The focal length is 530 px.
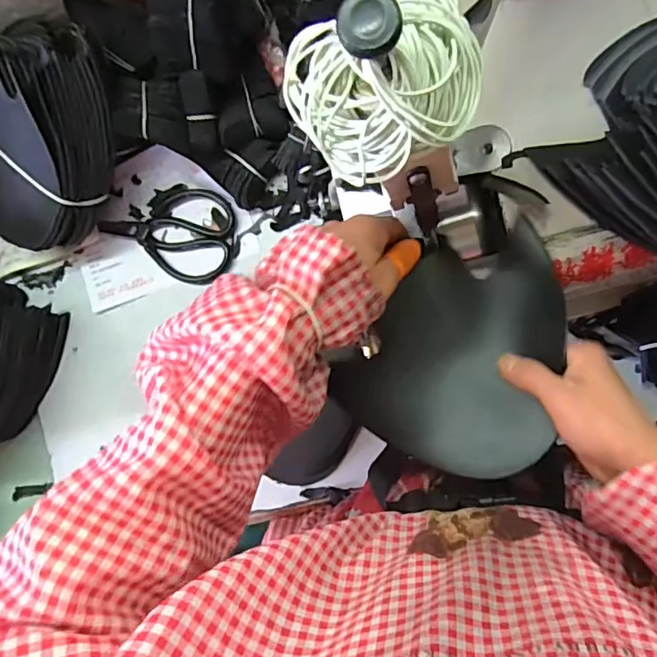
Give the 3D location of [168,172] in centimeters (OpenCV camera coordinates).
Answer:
(-17.3, -17.1, 61.7)

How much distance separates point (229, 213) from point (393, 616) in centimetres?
44.7

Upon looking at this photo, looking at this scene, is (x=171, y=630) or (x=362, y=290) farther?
(x=362, y=290)

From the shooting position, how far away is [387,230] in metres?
0.362

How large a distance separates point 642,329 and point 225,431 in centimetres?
39.2

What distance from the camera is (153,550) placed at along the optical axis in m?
0.295

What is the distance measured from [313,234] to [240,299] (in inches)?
2.27

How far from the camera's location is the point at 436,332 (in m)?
0.390

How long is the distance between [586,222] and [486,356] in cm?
12.0

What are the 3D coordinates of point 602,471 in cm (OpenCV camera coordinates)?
(16.8, 8.7, 30.8)

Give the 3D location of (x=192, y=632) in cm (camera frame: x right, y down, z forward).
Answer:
(-6.2, 14.0, 25.0)

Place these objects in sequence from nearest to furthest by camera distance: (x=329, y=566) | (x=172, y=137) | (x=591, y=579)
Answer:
(x=591, y=579) < (x=329, y=566) < (x=172, y=137)

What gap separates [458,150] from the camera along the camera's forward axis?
395mm

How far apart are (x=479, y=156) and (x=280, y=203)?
25.2 centimetres

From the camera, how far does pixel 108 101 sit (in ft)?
1.790

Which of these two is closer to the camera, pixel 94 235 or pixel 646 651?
pixel 646 651

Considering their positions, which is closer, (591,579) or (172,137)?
(591,579)

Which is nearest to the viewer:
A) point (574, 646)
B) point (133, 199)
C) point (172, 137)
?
point (574, 646)

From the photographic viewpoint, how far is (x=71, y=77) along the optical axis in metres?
0.517

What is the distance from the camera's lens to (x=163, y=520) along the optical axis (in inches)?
11.56

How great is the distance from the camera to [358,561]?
33.0 cm

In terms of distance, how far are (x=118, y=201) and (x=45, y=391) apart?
0.757ft

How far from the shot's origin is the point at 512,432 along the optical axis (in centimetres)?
36.3
